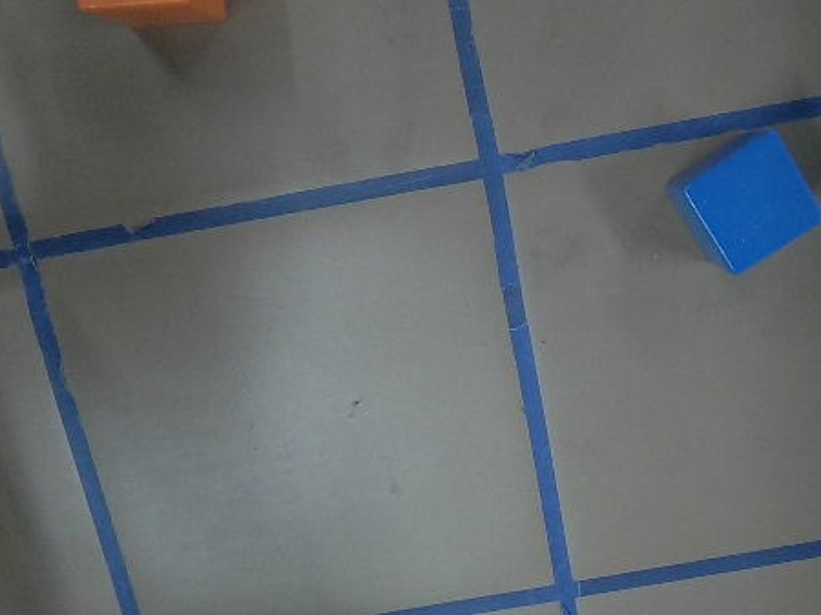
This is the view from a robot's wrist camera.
Teleop here, how wide is the blue block near (747,201) so I can set the jaws?
Answer:
Roughly 2.1 inches.
